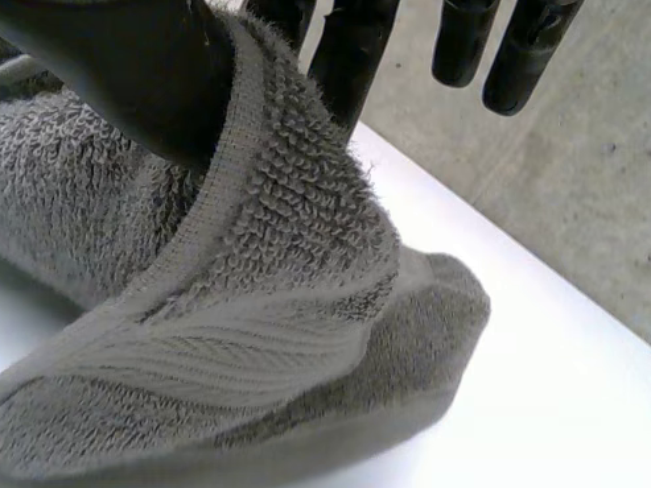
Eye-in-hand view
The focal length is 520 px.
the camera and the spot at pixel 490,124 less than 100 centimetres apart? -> yes
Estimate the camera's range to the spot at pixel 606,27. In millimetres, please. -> Approximately 593 millimetres.
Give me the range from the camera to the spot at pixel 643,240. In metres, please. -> Maybe 0.586 metres.
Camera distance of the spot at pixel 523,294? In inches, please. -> Around 21.9 inches.
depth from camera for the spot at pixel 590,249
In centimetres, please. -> It's about 61.9 centimetres away.
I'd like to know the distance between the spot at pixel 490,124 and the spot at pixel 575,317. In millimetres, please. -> ~266 millimetres
